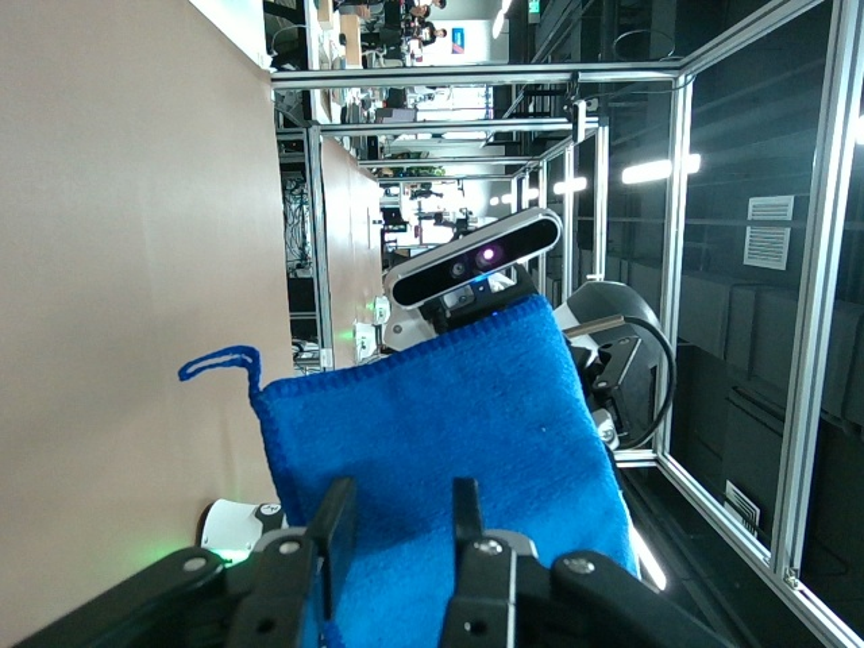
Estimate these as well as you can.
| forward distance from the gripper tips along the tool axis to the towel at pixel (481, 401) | 2.7cm |
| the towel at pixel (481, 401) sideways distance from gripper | 2.6cm right |
